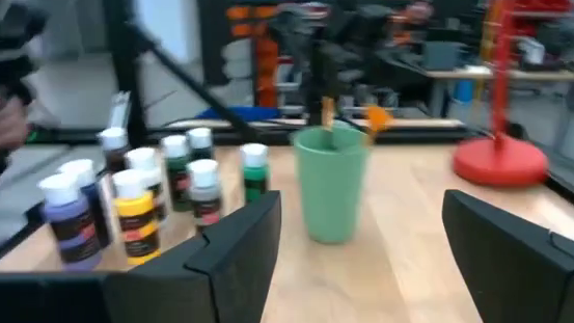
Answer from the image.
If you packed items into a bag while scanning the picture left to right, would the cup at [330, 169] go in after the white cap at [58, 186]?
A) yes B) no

A

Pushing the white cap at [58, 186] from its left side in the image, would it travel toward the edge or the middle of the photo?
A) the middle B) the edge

A

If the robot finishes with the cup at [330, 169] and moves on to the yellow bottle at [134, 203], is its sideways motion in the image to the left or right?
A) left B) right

A

